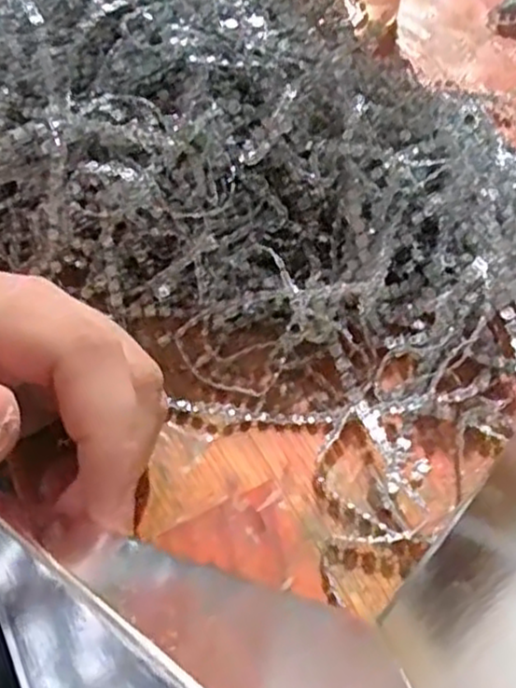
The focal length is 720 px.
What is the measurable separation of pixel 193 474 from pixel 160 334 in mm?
59

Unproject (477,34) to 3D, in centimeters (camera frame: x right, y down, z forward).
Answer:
(12.5, -17.6, 39.4)

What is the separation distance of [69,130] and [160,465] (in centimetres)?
12.1

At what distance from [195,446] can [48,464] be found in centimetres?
5.1

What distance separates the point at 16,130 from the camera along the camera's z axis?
0.836 feet

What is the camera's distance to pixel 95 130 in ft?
0.822

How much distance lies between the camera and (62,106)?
0.819ft

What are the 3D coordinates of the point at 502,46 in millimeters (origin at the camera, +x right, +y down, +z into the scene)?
(137, -167, 388)

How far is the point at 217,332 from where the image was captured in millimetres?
270

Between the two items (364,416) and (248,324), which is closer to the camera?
(364,416)

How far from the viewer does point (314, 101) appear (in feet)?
0.866

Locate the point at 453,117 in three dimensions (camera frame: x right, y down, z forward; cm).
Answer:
(7.6, -8.8, 27.3)

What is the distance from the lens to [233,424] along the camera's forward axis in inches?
9.92

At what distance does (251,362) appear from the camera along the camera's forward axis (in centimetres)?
26.3

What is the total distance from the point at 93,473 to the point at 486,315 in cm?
15.0

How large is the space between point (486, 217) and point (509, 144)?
3.4 cm

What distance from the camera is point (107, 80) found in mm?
259

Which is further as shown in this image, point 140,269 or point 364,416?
point 140,269

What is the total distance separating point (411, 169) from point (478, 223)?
0.031 m

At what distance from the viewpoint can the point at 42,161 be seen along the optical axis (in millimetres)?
265
